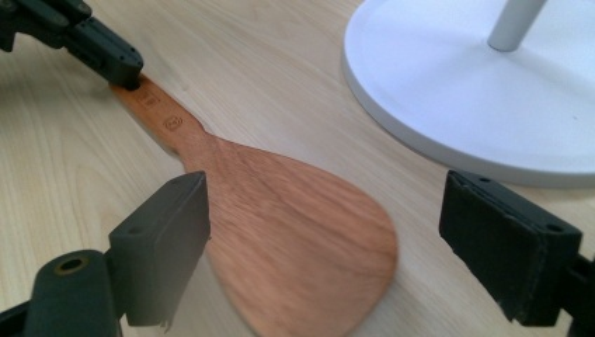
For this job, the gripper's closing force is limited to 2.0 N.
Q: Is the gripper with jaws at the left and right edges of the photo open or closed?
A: The gripper is open.
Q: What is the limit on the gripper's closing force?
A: The closing force is limited to 2.0 N.
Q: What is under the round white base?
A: A light wood-grain surface
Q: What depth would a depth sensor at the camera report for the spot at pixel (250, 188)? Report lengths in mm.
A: 155 millimeters
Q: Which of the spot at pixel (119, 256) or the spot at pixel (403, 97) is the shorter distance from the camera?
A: The spot at pixel (119, 256)
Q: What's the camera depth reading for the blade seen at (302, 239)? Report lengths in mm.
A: 129 millimeters
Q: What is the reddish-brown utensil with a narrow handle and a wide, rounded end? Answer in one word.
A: Spatula
